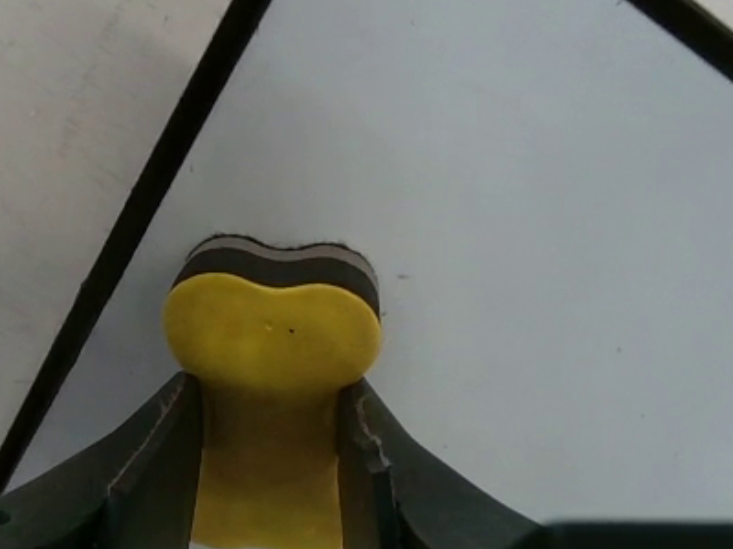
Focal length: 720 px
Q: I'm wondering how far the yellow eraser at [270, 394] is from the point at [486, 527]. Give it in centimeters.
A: 6.9
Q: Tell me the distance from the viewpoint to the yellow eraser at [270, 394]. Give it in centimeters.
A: 13.7
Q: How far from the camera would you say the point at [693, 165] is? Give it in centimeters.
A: 12.8
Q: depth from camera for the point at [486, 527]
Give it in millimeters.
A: 75
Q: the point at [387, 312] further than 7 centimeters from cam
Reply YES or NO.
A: YES
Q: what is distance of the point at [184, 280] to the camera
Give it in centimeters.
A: 12.7
